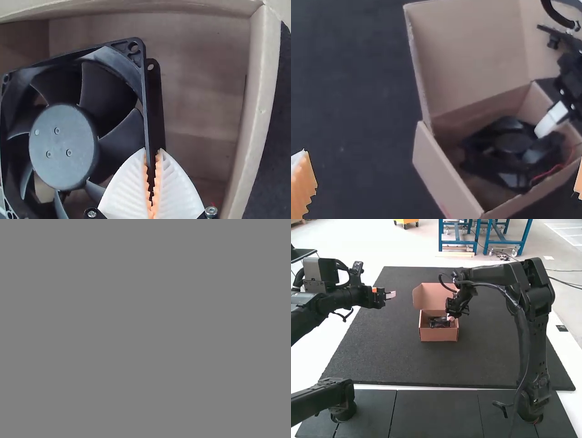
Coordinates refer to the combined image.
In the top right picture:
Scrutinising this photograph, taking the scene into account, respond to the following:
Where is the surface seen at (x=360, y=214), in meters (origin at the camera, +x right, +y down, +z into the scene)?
(-0.091, 0.126, 0.389)

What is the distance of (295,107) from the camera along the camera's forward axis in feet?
1.566

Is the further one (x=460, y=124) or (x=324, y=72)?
(x=324, y=72)

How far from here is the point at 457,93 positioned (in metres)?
0.399

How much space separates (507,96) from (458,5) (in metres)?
0.137

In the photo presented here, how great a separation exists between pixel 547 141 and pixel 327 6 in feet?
1.702

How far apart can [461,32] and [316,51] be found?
0.980 ft

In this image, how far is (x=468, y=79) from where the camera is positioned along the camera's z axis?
40.1 cm

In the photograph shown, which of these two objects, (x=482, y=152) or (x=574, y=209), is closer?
(x=482, y=152)

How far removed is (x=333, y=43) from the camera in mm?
583

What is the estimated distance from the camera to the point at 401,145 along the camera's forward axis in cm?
46.5

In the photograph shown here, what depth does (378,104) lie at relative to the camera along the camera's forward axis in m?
0.506

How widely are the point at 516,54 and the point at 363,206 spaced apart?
0.265 m

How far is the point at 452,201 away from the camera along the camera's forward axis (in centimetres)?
36.6

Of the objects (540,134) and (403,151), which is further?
(403,151)

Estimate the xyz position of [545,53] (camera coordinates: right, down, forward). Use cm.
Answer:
(13.4, -6.8, 40.7)

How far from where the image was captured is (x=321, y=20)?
24.65 inches
